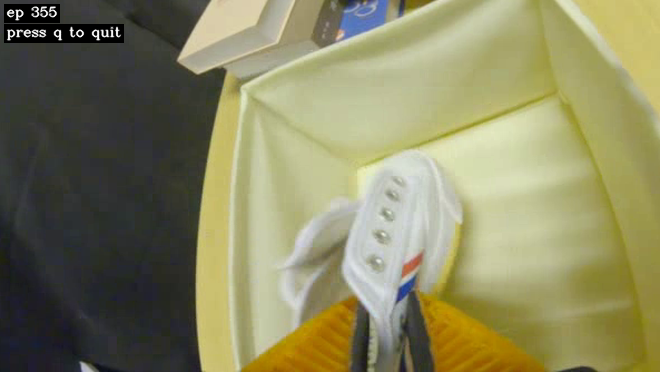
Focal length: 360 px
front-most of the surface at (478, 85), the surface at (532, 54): surface at (532, 54)
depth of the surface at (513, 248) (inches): 9
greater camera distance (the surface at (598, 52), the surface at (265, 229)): surface at (265, 229)
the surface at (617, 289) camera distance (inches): 7
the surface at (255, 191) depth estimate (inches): 8
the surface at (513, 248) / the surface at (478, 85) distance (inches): 5
